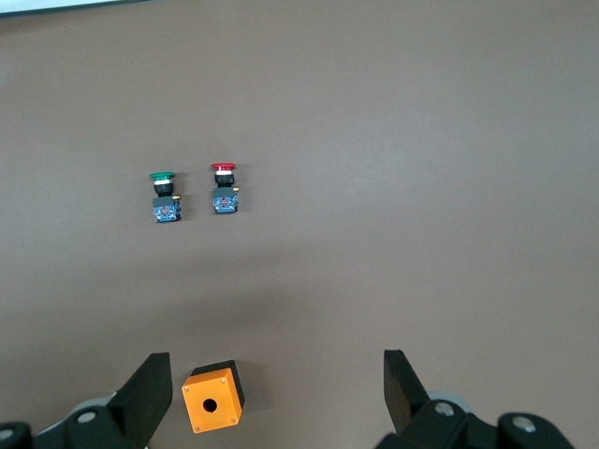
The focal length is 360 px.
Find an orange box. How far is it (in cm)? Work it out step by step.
Pixel: (212, 393)
Edge pixels: (205, 365), (221, 427)
Size in the image = √((221 − 205)² + (427 − 365)²) = 64 px
Physical size ≈ 9.8 cm
Depth = focal length × physical size ÷ size in the image = 360 × 9.8 ÷ 64 = 55.1 cm
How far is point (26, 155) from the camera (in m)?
0.59
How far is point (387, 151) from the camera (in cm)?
58.3
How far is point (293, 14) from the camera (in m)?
0.57
